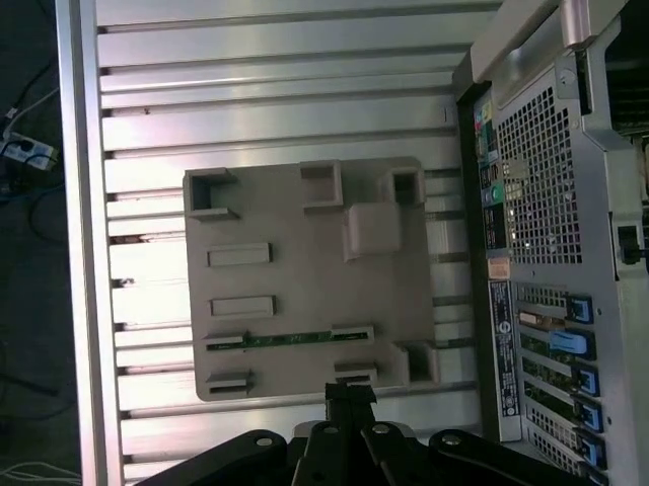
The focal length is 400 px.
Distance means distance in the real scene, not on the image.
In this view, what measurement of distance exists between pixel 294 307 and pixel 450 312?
143 millimetres

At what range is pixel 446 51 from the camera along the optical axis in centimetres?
37.6

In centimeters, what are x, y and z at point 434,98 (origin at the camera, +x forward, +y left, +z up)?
(37.5, -10.5, 14.1)

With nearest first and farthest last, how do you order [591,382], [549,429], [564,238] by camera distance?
[591,382]
[564,238]
[549,429]

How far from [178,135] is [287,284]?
17.0 centimetres

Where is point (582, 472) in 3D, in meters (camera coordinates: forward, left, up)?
(0.247, -0.162, -0.139)

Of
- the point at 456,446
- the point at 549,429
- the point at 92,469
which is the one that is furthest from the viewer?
the point at 92,469

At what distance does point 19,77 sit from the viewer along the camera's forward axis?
1186mm

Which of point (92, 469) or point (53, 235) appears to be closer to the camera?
point (92, 469)

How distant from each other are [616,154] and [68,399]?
4.443ft

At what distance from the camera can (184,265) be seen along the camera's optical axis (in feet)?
1.198

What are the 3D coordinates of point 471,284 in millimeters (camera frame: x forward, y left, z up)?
(359, -132, -31)

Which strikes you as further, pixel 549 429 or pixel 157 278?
pixel 157 278

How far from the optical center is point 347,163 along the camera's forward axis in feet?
1.200

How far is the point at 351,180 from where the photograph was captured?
365 mm

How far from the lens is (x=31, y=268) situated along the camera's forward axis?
3.713 feet

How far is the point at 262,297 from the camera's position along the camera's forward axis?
13.74 inches

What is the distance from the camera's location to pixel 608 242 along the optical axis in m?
0.207

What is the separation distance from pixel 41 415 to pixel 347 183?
123.5 centimetres

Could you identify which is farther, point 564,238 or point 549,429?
point 549,429

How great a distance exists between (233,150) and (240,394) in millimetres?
216

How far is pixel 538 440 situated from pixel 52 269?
125.4 cm

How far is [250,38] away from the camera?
0.374m
